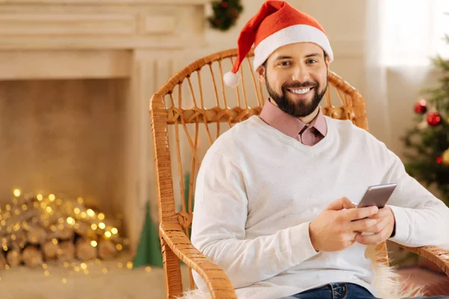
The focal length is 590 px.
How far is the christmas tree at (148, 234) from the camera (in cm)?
248.0
